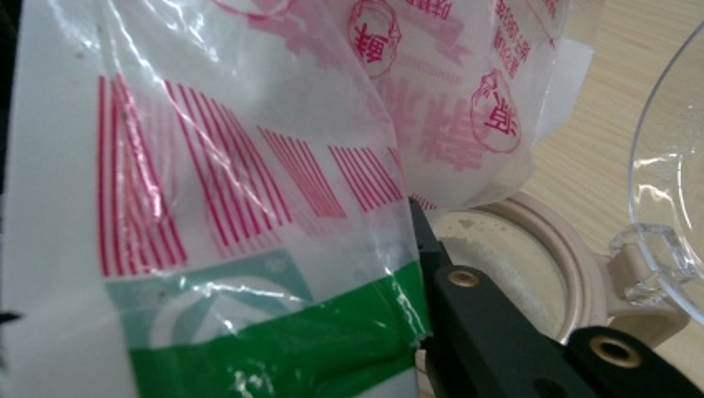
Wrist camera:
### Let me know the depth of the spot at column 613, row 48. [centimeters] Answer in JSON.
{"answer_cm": 33.2}

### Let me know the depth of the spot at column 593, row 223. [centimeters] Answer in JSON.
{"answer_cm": 22.3}

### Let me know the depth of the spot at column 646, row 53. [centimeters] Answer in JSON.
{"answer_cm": 32.1}

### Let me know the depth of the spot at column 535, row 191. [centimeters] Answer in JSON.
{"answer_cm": 24.3}

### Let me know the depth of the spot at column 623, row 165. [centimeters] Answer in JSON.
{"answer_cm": 24.7}

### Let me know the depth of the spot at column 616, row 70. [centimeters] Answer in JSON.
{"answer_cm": 31.2}

